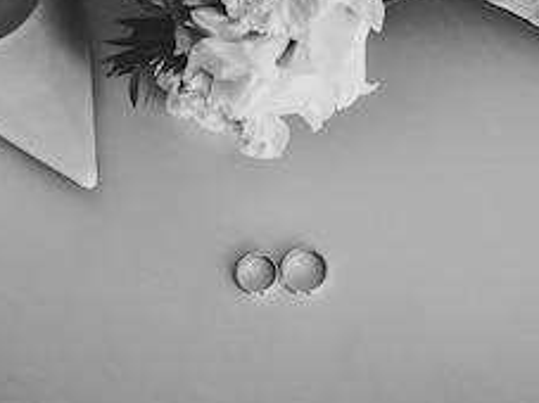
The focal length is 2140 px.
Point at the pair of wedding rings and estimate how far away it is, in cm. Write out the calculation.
Position in the image: (288, 271)
Opposite edges: (231, 273), (326, 271)
Span in the image = √((326 − 231)² + (273 − 271)²) = 95 px
True span ≈ 3.9 cm
Distance from the camera = focal length × true span / span in the image = 2140 × 3.9 / 95 = 87.9 cm
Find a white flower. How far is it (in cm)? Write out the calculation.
Position in the image: (281, 67)
Opposite edges: (179, 117), (383, 15)
Span in the image = √((383 − 179)² + (117 − 15)²) = 228 px
True span ≈ 8.8 cm
Distance from the camera = focal length × true span / span in the image = 2140 × 8.8 / 228 = 82.6 cm
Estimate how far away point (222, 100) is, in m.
0.829
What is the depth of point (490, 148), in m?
0.903
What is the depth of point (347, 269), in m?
0.881
